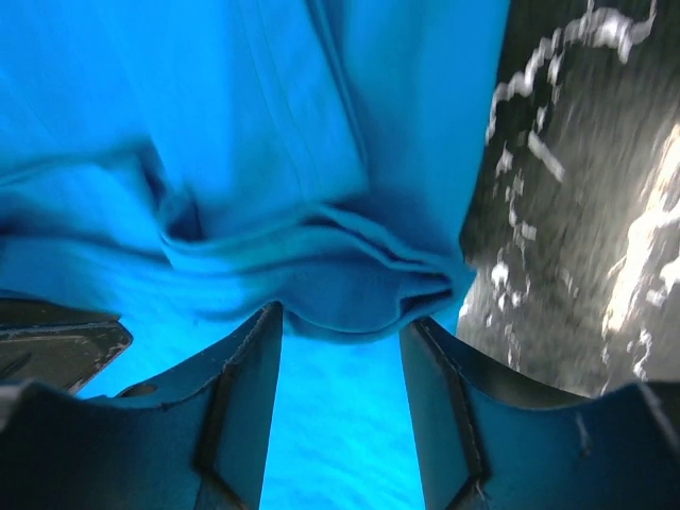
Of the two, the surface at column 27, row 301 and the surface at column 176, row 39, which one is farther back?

the surface at column 27, row 301

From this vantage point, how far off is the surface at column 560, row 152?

13.1 cm

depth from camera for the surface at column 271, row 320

13.1 cm

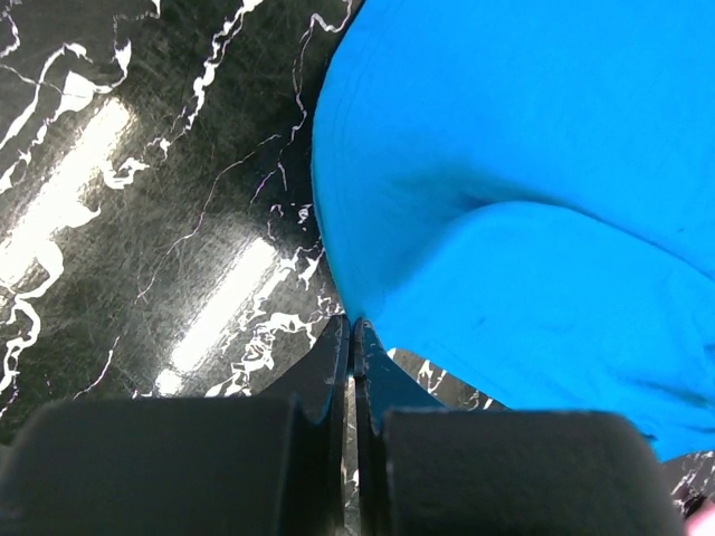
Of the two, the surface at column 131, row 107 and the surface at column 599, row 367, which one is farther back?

the surface at column 599, row 367

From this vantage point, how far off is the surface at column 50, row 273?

23.7 cm

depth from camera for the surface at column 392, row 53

26.6 cm

